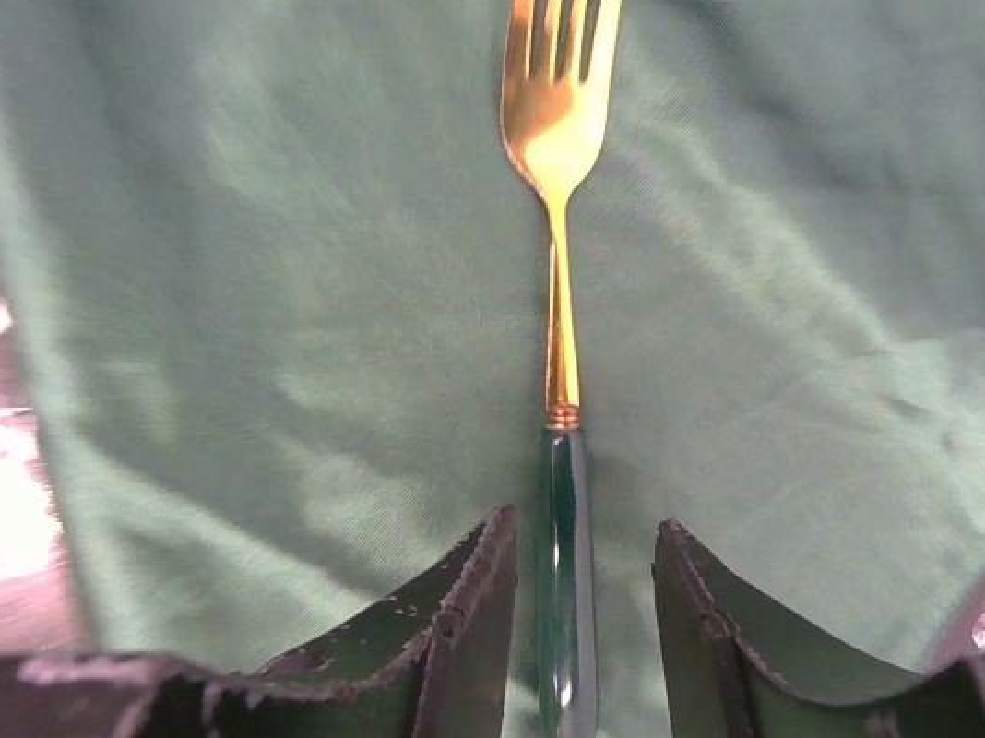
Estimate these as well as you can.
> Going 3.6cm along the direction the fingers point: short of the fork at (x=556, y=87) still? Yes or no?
yes
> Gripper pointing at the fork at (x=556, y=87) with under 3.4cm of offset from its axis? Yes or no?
no
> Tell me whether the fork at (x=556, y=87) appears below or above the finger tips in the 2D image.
above
